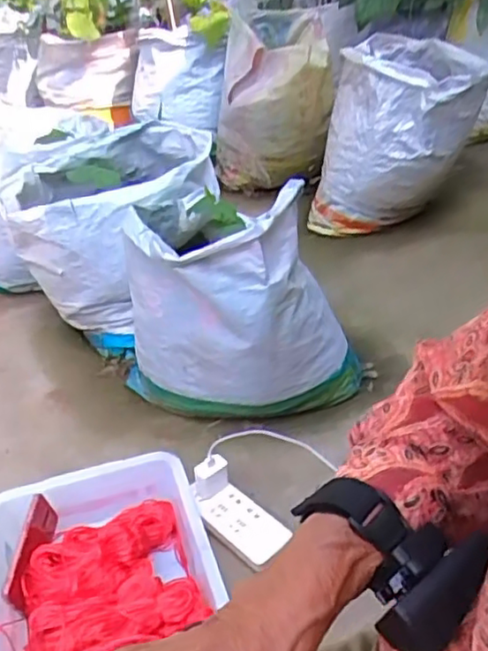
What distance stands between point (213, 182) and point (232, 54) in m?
0.753

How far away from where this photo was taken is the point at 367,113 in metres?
1.699

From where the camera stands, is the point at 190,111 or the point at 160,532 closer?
the point at 160,532

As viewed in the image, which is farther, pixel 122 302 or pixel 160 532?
pixel 122 302

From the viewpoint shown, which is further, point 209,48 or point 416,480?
point 209,48

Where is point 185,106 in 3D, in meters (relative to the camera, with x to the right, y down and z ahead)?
(-0.199, -0.744, 2.223)

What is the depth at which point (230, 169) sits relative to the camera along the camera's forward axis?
2098mm

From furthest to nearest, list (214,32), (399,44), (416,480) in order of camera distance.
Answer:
(214,32) > (399,44) > (416,480)

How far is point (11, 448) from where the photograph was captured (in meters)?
1.219

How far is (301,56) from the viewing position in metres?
1.826

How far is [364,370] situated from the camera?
4.309 feet

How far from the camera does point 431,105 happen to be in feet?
5.206

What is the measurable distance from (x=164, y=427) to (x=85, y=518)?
0.848 ft

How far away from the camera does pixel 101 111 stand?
2.479 meters

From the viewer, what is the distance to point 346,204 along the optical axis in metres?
1.782

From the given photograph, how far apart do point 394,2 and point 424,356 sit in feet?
7.336

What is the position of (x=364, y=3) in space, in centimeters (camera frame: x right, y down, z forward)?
(42.2, -112.2, 231.7)

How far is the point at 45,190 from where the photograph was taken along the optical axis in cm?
143.1

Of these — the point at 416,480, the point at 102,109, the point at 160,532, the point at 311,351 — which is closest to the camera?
the point at 416,480

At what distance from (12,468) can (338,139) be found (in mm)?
1204

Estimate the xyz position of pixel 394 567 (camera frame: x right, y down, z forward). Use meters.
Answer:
(0.075, 0.120, 0.313)

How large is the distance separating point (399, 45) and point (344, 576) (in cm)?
180.7

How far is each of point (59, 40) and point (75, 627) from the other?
2403 millimetres
